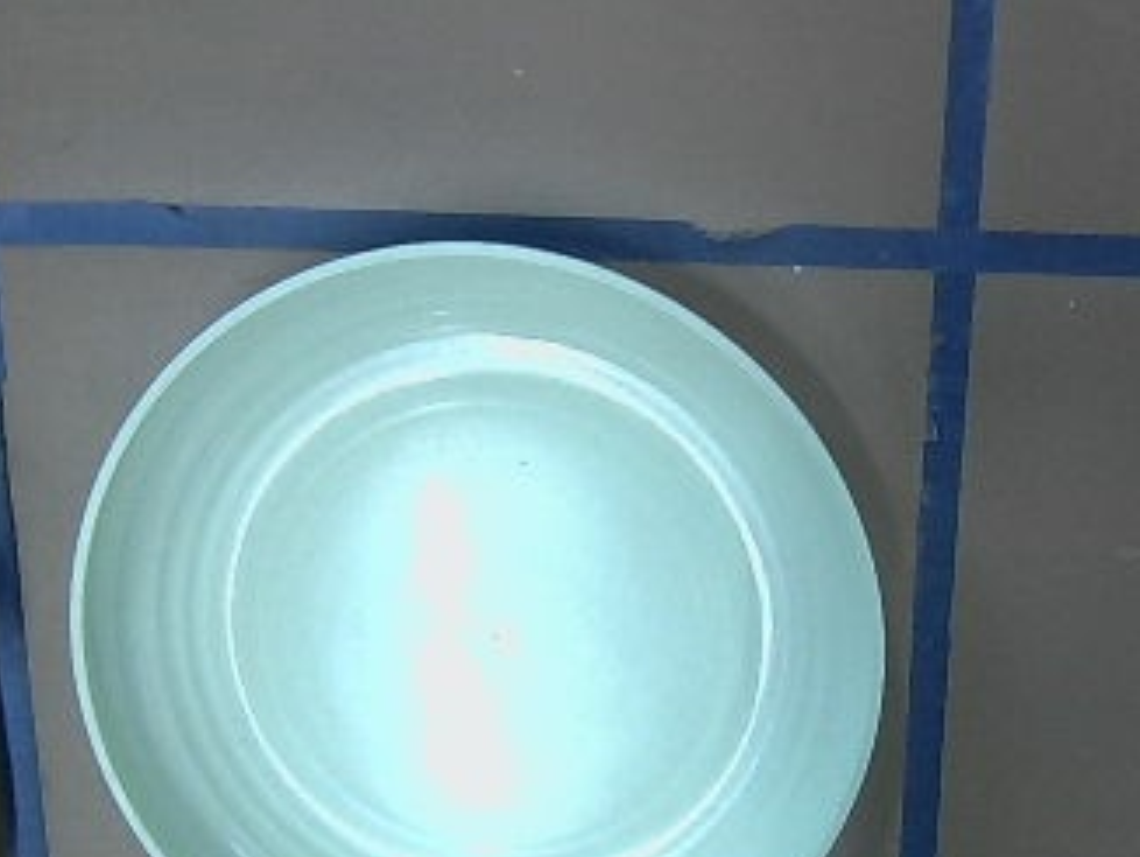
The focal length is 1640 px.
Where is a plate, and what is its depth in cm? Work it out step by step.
Location: (477, 641)
Edge pixels: (75, 634), (882, 634)
Size in pixels = 882 - 75 = 807 px
True size ≈ 19.6 cm
Distance = focal length * true size / size in pixels = 1640 * 19.6 / 807 = 39.8 cm
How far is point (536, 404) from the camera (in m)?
0.398
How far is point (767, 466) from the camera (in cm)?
39.5
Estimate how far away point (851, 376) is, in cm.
40.4
